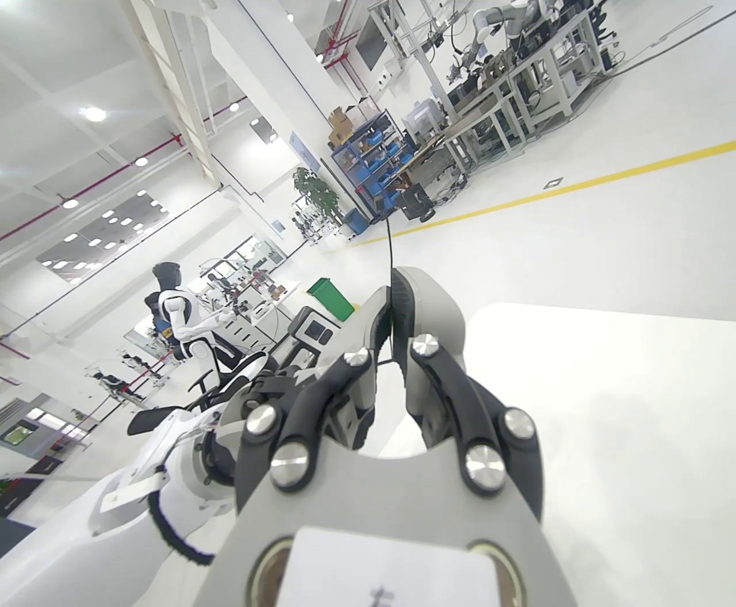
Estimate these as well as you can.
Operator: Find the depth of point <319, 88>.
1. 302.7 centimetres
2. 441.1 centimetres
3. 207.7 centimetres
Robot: 2
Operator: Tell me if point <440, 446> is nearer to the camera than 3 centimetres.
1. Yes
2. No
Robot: 2
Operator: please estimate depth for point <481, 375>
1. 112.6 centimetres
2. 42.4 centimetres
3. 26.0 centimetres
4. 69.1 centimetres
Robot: 2
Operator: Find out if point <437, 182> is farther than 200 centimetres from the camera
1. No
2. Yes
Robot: 2
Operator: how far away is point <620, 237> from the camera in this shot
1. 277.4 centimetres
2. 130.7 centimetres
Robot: 2
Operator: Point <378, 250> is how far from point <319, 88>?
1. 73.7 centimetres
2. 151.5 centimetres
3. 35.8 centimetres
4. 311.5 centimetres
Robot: 4
